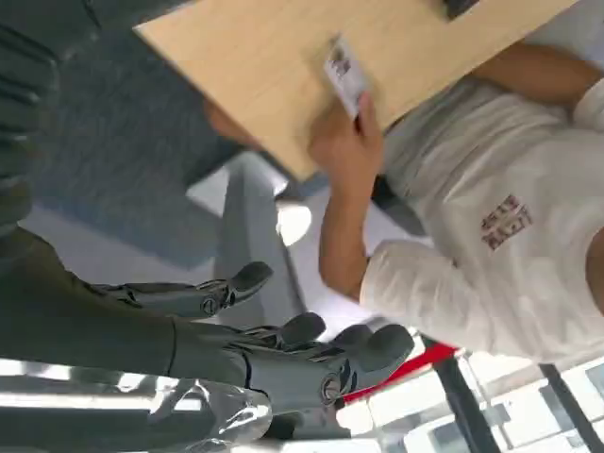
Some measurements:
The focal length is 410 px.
> How far into the scene is point (564, 119), counting from the camera, in cm?
72.2 cm
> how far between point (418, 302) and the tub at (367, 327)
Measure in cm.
I don't see the tub anywhere in the frame.
> Where in the image can you see the card?
(344, 72)
